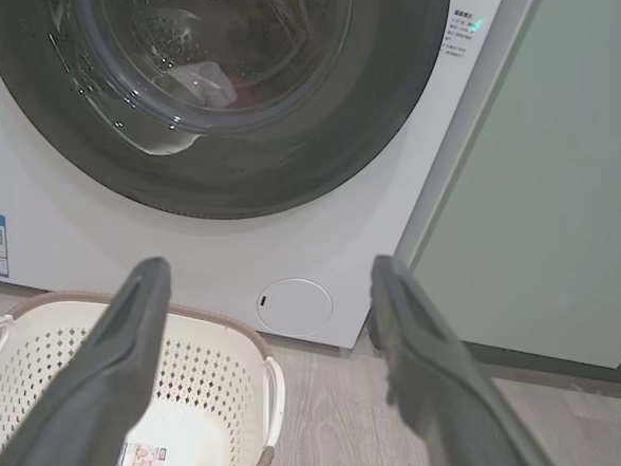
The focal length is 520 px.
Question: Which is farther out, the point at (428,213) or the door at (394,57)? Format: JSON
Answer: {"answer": "point at (428,213)"}

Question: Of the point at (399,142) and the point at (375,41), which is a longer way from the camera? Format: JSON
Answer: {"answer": "point at (399,142)"}

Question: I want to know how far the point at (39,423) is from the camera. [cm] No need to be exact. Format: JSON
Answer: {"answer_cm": 7}

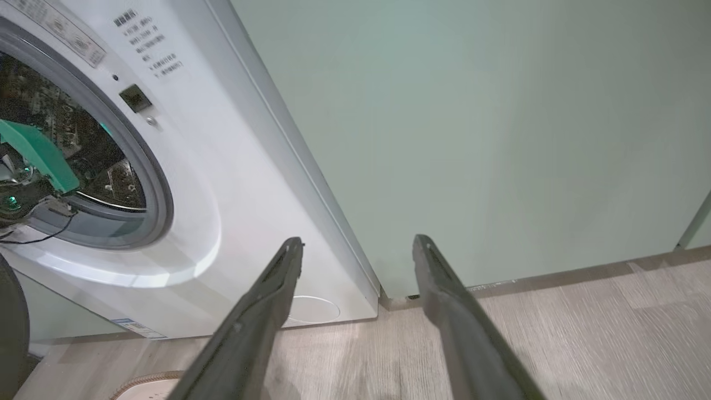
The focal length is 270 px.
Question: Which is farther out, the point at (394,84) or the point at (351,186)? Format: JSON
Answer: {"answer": "point at (351,186)"}

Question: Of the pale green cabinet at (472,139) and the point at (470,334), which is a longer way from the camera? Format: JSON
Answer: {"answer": "pale green cabinet at (472,139)"}

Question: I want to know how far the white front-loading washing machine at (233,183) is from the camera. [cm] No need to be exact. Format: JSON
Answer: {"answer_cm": 29}

